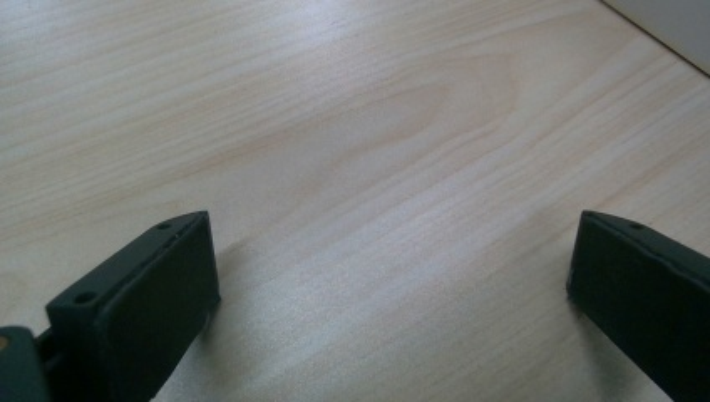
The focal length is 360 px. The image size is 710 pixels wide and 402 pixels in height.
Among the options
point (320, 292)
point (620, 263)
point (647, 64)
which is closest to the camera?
point (620, 263)

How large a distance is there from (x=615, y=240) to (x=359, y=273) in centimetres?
5.6

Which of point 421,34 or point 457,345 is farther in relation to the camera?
point 421,34

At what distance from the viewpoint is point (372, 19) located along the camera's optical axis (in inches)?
5.34

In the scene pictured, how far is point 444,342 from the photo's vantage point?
8.5 centimetres

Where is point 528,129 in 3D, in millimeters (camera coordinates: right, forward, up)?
(54, 113, 22)

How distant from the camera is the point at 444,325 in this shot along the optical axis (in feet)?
0.286

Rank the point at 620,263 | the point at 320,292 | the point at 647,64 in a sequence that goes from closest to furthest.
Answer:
the point at 620,263 < the point at 320,292 < the point at 647,64

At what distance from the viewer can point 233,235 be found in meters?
0.099

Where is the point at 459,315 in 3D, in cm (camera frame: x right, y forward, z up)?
(2.5, 8.8, -2.8)

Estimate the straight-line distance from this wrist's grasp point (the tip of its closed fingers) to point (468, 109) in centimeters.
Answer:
4.6

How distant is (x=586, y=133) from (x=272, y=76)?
0.103 metres

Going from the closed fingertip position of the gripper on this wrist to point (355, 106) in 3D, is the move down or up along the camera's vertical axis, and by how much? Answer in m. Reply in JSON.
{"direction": "up", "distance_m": 0.038}

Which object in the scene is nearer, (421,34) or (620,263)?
(620,263)

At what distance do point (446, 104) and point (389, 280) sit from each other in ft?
0.201

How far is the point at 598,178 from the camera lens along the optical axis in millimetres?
105

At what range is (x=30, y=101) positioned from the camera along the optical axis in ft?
0.389

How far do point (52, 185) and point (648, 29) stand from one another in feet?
0.669

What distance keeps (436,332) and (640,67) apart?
11.6 cm

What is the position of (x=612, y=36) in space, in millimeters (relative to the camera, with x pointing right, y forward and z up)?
(93, 131, 60)

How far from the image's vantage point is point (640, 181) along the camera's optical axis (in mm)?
105

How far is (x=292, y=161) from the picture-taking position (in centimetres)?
10.9

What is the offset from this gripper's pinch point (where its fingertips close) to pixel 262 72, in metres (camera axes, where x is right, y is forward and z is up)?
(-0.041, 0.011, 0.051)

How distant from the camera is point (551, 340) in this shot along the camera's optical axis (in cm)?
8.5

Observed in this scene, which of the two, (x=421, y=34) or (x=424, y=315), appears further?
(x=421, y=34)

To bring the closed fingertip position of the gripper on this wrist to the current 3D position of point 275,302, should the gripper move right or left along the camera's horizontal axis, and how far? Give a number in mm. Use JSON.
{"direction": "left", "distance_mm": 29}
